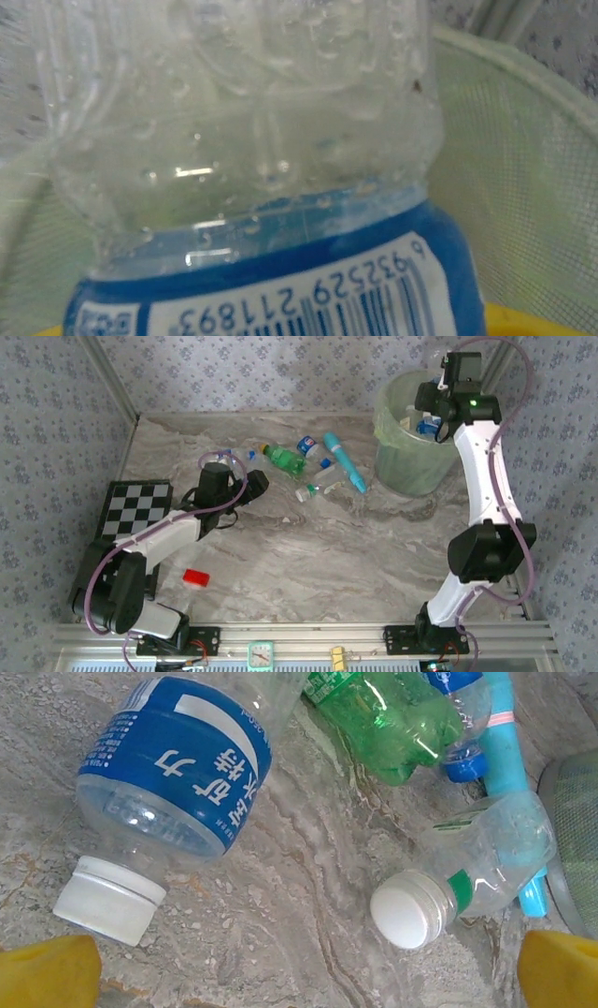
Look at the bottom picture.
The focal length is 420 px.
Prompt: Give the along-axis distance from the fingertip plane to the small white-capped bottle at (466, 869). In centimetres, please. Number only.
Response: 13.9

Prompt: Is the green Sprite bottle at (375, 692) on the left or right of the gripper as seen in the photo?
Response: right

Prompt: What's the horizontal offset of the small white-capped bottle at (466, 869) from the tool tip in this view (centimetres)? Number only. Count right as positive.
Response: 9.6

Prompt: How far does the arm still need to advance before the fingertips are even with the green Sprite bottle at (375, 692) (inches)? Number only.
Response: 6.3

